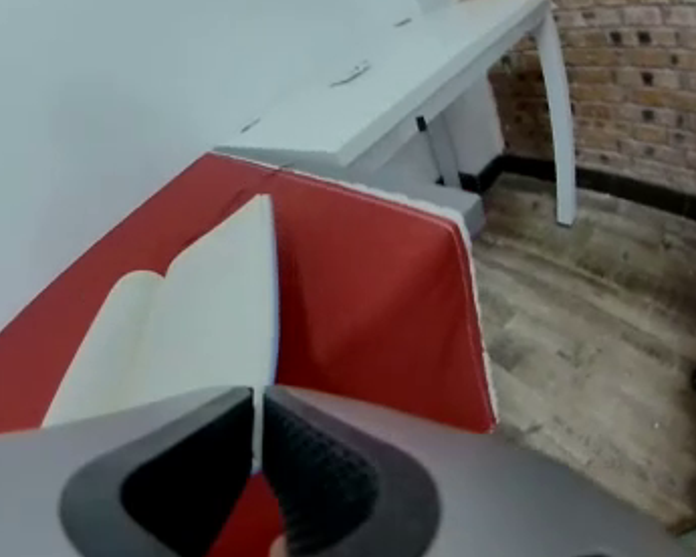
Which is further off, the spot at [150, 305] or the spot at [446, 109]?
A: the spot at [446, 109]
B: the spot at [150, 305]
A: the spot at [446, 109]
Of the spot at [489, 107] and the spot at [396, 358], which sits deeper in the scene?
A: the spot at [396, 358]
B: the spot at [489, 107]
B: the spot at [489, 107]
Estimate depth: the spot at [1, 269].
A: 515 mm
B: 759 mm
A: 515 mm
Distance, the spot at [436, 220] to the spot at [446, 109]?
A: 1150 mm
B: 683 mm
A: 1150 mm
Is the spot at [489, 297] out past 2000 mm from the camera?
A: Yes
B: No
B: No
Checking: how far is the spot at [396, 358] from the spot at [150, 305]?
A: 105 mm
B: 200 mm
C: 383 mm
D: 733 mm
B: 200 mm
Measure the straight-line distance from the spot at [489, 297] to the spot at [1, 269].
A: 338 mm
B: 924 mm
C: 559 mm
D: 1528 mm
D: 1528 mm
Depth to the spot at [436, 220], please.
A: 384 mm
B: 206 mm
B: 206 mm
